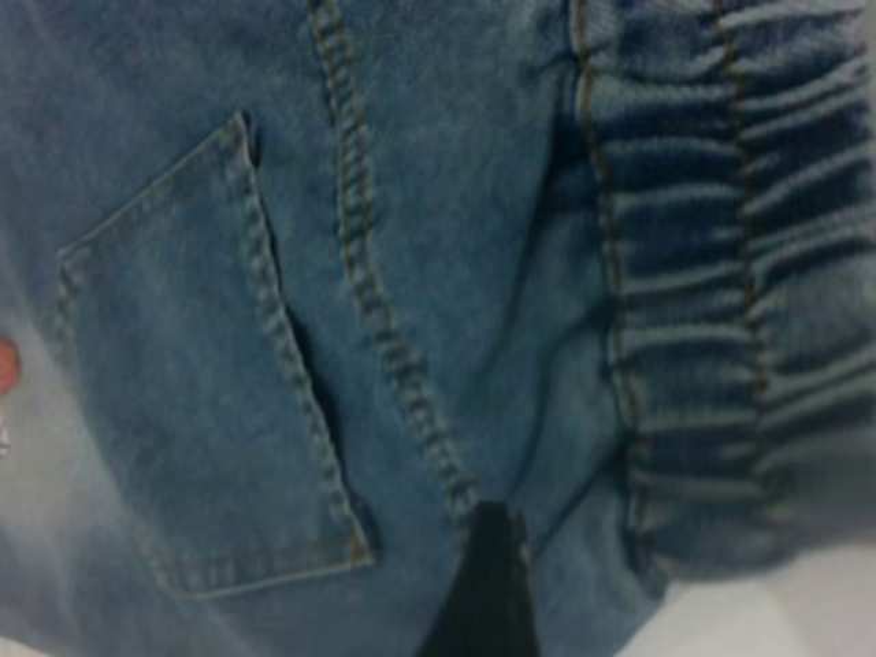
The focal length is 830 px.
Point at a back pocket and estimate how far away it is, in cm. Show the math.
Position in the image: (181, 355)
Edge pixels: (141, 194), (254, 585)
Span in the image = sqrt((254 - 141)**2 + (585 - 194)**2) = 407 px
Real span ~ 11.6 cm
Distance from the camera = focal length * real span / span in the image = 830 * 11.6 / 407 = 23.7 cm
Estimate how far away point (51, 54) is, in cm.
24.6
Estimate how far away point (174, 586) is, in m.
0.270
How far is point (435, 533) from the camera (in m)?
0.183
